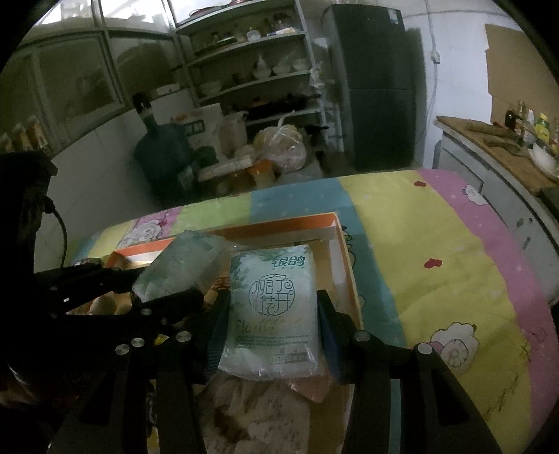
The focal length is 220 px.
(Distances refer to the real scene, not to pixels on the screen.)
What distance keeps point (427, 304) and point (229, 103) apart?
2.02 m

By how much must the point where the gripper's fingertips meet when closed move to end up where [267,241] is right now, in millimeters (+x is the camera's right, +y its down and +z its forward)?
(-8, -33, 88)

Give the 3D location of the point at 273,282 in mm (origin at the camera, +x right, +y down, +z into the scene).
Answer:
(-1, 24, 115)

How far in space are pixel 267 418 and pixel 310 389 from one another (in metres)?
0.03

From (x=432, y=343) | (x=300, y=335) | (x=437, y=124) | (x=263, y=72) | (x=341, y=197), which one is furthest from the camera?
(x=263, y=72)

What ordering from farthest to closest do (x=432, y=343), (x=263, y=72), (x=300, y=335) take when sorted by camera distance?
(x=263, y=72)
(x=432, y=343)
(x=300, y=335)

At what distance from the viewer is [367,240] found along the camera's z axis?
0.20m

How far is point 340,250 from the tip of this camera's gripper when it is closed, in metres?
0.08

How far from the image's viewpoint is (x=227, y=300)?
109 millimetres

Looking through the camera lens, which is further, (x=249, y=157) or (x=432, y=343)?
(x=249, y=157)

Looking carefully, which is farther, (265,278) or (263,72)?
(263,72)

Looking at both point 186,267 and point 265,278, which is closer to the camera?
point 265,278

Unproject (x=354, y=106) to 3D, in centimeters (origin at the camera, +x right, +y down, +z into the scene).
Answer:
(59.5, -98.8, 131.6)

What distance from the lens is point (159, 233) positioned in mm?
307

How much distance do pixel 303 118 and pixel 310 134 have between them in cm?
16.2

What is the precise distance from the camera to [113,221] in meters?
0.66

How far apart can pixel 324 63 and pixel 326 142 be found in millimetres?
737

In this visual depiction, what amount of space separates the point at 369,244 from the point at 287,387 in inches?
5.89

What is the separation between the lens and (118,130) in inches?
26.76

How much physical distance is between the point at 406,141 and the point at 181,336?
2.07 metres

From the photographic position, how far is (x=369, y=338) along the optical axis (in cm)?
7.3

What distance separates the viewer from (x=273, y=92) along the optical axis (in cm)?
160.4

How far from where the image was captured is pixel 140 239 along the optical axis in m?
0.31

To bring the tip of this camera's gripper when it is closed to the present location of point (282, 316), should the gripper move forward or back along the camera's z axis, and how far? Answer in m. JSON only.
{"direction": "back", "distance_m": 0.028}

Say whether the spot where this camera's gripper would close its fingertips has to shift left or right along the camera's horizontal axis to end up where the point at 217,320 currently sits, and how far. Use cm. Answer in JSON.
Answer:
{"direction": "left", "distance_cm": 2.7}

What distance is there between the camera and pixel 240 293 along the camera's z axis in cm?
11.5

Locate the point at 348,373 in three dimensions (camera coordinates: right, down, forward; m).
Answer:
(0.027, 0.049, 0.064)
